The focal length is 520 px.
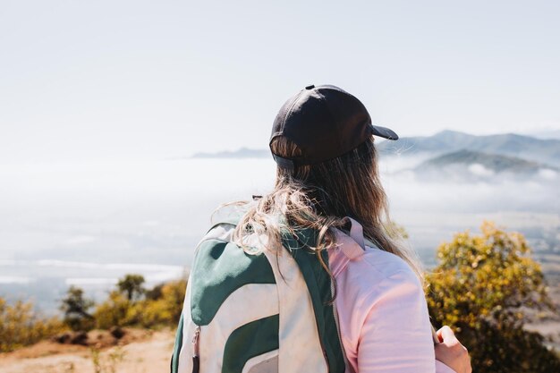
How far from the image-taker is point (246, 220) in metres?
1.44

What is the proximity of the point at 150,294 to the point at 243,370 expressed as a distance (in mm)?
14387

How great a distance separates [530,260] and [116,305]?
9.92 metres

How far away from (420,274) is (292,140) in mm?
574

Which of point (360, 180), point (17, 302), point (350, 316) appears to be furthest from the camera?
point (17, 302)

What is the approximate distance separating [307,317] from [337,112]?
21.9 inches

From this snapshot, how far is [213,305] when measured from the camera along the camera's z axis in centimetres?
130

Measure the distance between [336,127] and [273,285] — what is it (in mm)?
466

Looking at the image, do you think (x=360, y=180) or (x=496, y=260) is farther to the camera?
(x=496, y=260)

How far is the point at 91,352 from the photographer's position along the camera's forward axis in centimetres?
724

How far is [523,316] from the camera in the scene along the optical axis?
17.3 feet

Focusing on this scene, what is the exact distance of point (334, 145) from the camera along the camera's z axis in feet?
4.70

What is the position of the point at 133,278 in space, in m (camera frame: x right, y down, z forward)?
(-4.03, 2.54, 14.38)

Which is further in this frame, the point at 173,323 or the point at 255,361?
the point at 173,323

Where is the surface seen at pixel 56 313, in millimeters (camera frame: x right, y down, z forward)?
(-5496, 3128, 12852)

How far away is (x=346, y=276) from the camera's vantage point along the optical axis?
51.1 inches

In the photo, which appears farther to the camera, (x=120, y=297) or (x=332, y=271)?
(x=120, y=297)

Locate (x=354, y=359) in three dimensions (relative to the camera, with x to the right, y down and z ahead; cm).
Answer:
(19, 43, 130)

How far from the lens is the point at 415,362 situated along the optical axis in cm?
119

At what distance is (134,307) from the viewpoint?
12438 mm

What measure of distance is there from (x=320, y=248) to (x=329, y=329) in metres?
0.20

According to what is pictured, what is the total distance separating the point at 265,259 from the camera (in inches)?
50.6

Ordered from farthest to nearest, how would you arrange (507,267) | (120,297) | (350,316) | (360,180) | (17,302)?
(120,297) → (17,302) → (507,267) → (360,180) → (350,316)
